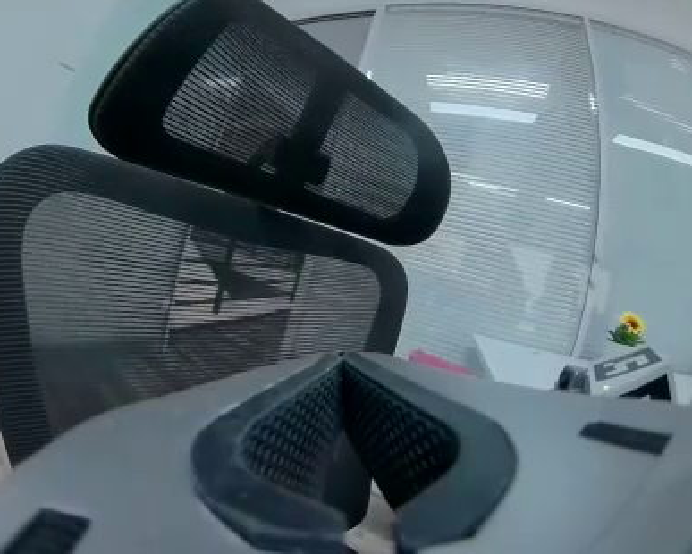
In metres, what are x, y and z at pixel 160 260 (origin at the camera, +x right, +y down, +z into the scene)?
(-0.185, -0.010, 0.238)

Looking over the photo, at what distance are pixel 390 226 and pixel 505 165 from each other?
2.989ft

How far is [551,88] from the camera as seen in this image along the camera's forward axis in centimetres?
82.9

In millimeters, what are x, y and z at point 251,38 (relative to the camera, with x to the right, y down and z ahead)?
(-73, -179, 147)

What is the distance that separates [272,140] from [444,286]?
3.062ft

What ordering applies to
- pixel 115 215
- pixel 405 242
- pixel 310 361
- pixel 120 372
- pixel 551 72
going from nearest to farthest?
pixel 310 361 < pixel 115 215 < pixel 120 372 < pixel 405 242 < pixel 551 72

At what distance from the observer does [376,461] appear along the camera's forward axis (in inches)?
3.79

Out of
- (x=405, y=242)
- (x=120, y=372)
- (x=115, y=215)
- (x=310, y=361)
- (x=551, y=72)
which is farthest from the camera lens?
(x=551, y=72)

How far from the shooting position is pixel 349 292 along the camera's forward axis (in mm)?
414

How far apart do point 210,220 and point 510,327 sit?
41.32 inches

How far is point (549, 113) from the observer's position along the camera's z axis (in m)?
0.847

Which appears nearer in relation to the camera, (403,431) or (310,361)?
(403,431)

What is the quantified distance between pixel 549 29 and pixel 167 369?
1.817 meters

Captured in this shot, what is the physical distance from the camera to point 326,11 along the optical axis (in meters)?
1.130

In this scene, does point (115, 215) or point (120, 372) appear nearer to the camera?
point (115, 215)

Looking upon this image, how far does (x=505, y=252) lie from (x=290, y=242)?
90.6cm

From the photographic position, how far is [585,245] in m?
0.842

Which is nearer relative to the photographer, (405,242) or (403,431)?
(403,431)

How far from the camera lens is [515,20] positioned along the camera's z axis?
83.1cm

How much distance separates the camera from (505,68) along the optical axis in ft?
2.911

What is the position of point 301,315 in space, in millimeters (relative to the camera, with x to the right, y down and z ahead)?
(-60, 53, 369)

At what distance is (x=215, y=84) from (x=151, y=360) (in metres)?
0.270

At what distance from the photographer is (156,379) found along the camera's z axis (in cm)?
25.2
